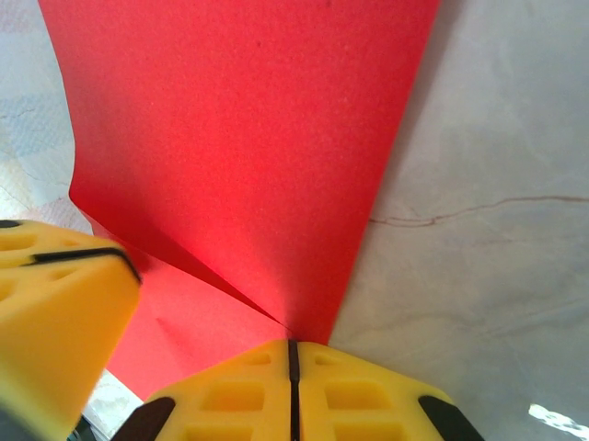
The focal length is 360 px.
distance from camera to the spot at pixel x=220, y=330: 11 centimeters.
distance camera to the paper at x=248, y=138: 7 centimeters.
Distance (the spot at pixel x=311, y=257, the spot at pixel x=301, y=206): 1 centimeter.
the spot at pixel x=237, y=84 camera range: 7 centimeters.
